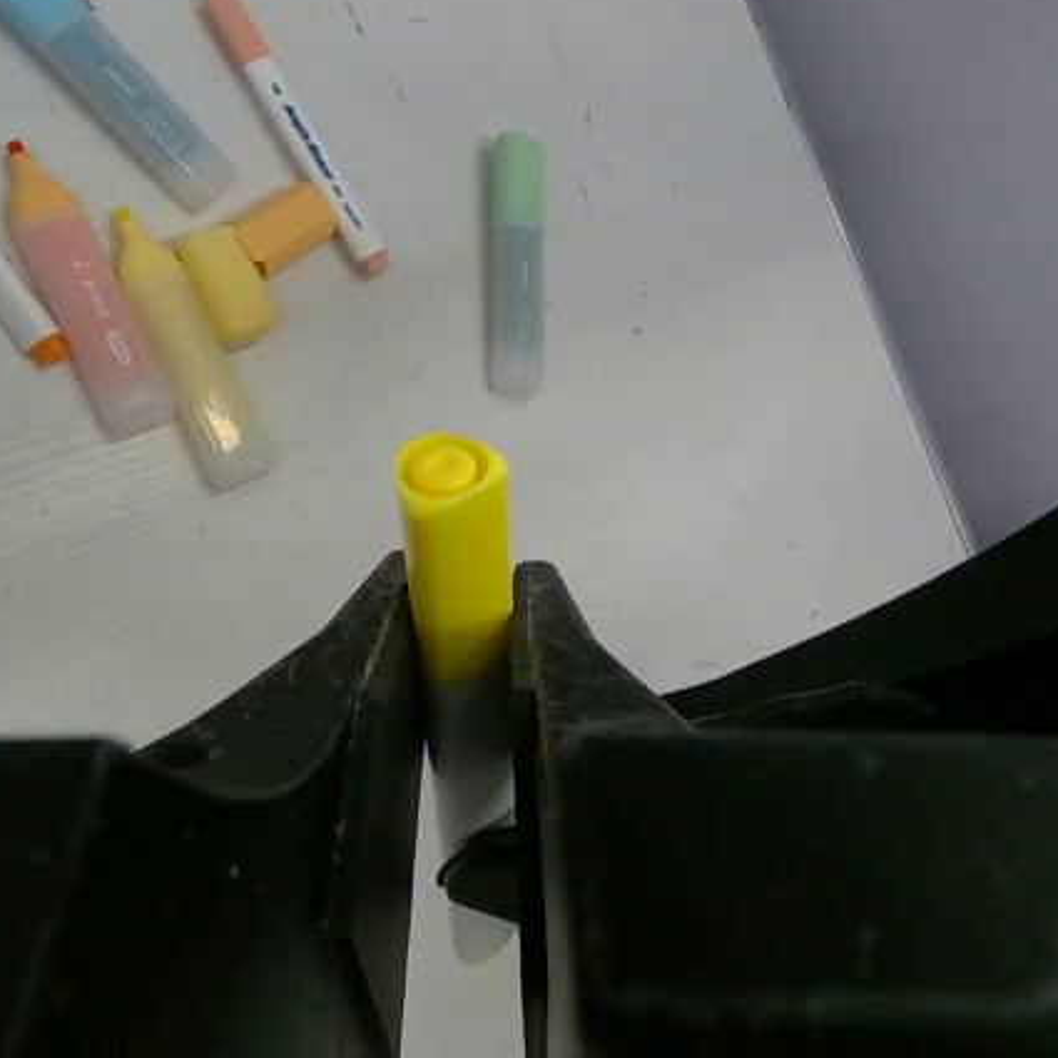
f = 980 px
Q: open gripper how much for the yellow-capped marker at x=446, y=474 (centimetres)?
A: about 1 cm
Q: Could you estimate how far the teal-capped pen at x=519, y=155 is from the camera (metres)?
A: about 0.43 m
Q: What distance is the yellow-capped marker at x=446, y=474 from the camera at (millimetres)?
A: about 107 mm
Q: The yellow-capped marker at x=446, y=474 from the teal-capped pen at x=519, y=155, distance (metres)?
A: about 0.35 m
